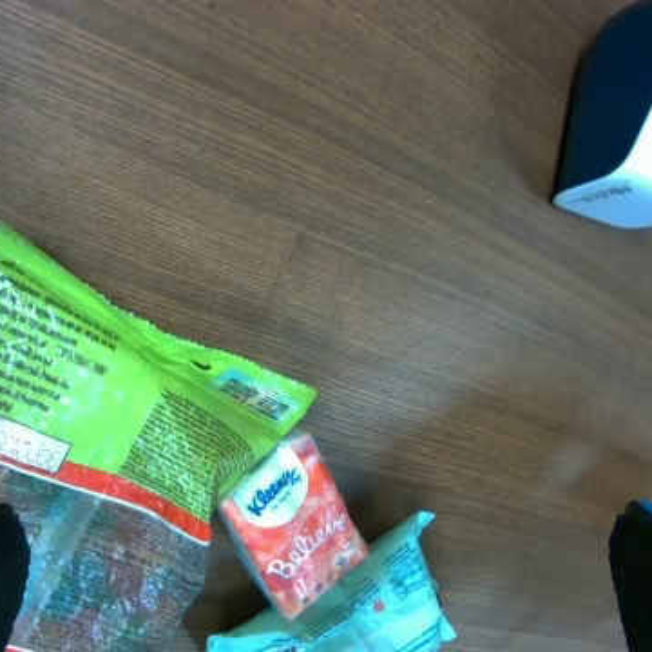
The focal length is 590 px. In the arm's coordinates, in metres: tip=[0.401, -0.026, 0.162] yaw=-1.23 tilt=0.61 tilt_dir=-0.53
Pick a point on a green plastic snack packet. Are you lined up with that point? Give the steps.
Green plastic snack packet: pixel (93, 422)
Going straight down, the gripper lands at: (146, 392)
Gap right in the image ≈ -0.019 m
Gap up in the image ≈ -0.010 m
Image right, in the arm's axes = (cos(yaw), sin(yaw)) = (cos(-1.23), sin(-1.23)) = (0.334, -0.942)
Image up, in the arm's axes = (-sin(yaw), cos(yaw)) = (0.942, 0.334)
Move = gap right · image right + gap up · image up = -0.019 · (0.334, -0.942) + (-0.010) · (0.942, 0.334) = (-0.016, 0.015) m
Goal = tip + move = (0.401, -0.026) + (-0.016, 0.015) = (0.385, -0.011) m
Distance to move = √((-0.016)² + 0.015²) = 0.022 m
Lined up (within 0.02 m)? 0.022 ≥ 0.02, so no
